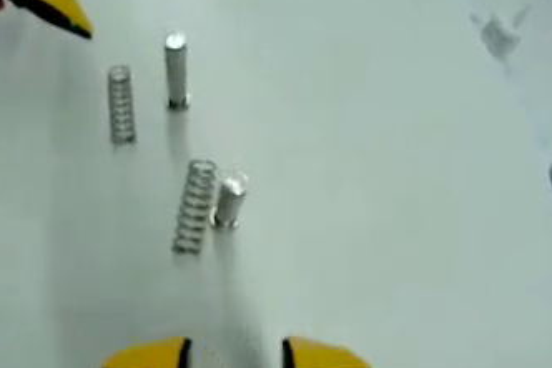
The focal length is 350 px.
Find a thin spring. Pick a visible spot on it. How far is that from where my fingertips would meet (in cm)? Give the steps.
Where the fingertips would meet: pixel (249, 334), depth ≈ 12.5 cm
Thin spring: pixel (197, 197), depth ≈ 19.7 cm
Forward = object depth − fingertip depth = 19.7 − 12.5 = 7.2 cm
Right of the fingertips ≈ -2.8 cm
Down from the fingertips ≈ -4.9 cm
Total distance = √(forward² + right² + down²) = √(7.2² + (-2.8)² + (-4.9)²) = 9.1 cm
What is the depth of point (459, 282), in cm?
19.6
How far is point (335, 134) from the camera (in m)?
0.226
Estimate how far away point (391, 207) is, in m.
0.211
